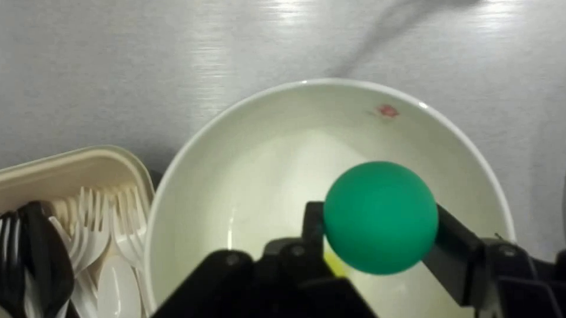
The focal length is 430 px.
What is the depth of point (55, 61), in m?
0.285
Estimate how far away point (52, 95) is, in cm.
28.8
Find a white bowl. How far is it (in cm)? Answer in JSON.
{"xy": [260, 164], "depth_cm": 25.7}
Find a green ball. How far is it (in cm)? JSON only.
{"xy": [380, 205], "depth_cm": 14.3}
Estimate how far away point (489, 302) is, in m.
0.100
